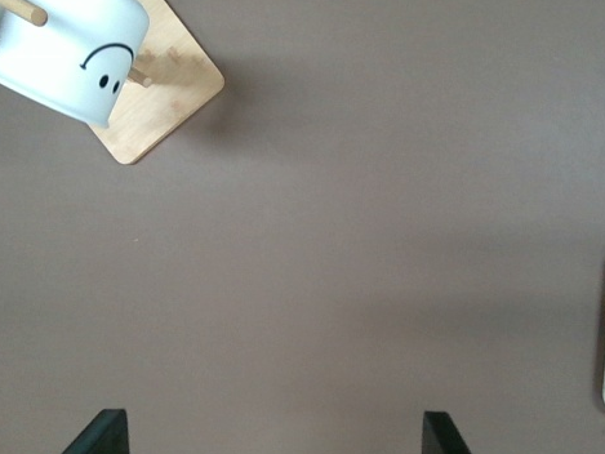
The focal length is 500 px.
Point (84, 297) sits 62cm from the camera.
Along the camera's viewing axis, point (471, 259) is 59cm out.
Relative to the camera, point (155, 323) sits at a depth of 62cm.
Point (306, 343) has a depth from the camera of 61cm.
